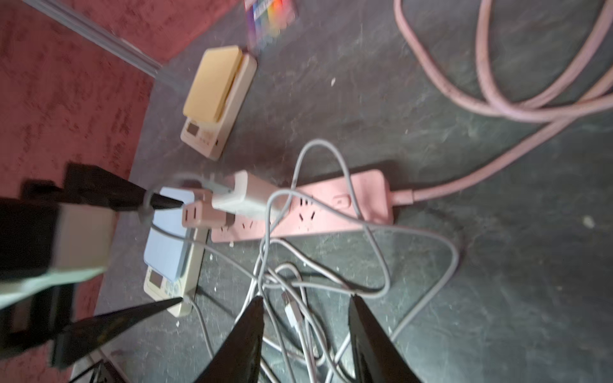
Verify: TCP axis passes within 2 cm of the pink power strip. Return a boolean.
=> false
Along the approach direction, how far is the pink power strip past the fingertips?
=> approx. 11.1 cm
